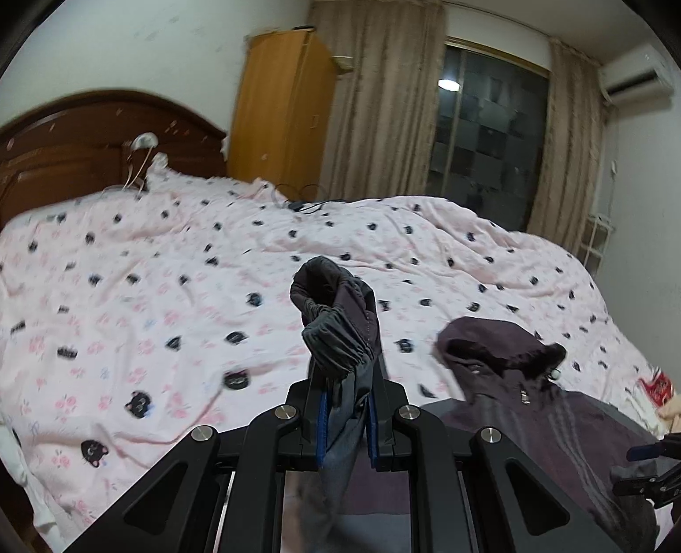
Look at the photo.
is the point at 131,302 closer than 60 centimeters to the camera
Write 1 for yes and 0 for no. 1
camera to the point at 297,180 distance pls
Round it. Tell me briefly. It's roughly 174 centimeters from the lens.
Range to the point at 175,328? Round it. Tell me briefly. I'd say 33 centimeters.
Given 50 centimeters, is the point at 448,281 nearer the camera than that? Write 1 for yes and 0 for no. 0
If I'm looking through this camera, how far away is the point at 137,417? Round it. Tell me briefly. It's about 18 centimeters away.
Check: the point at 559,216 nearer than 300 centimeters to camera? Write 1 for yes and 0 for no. 1
